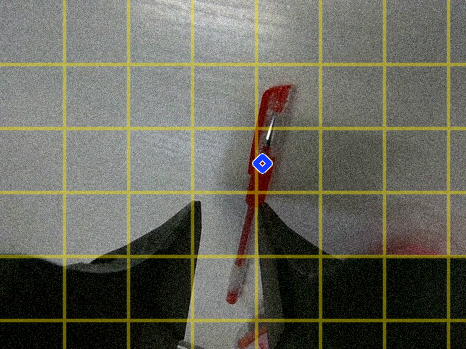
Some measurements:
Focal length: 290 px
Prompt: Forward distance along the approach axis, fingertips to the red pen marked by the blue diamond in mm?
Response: 19 millimeters

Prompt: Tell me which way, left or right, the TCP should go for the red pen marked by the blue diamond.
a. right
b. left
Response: a

